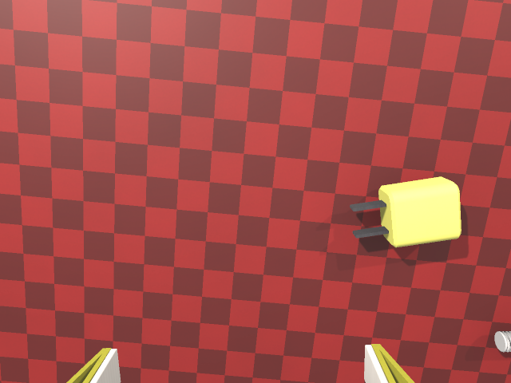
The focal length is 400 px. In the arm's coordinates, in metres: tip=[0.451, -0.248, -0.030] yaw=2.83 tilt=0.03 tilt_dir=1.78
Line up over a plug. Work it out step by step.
Plug: at (416, 212)
Going straight down, the gripper lands at: (246, 281)
Offset right in the image ≈ 0.075 m
Offset up in the image ≈ 0.039 m
Image right, in the arm's axes = (cos(yaw), sin(yaw)) = (cos(2.83), sin(2.83)) = (-0.952, 0.307)
Image up, in the arm's axes = (-sin(yaw), cos(yaw)) = (-0.307, -0.952)
Move = offset right × image right + offset up × image up = 0.075 × (-0.952, 0.307) + 0.039 × (-0.307, -0.952) = (-0.083, -0.014) m
Target = tip + move = (0.451, -0.248) + (-0.083, -0.014) = (0.368, -0.262) m
Length of the move = √((-0.083)² + (-0.014)²) = 0.084 m
Lined up before moving (within 0.02 m)? 0.084 ≥ 0.02, so no
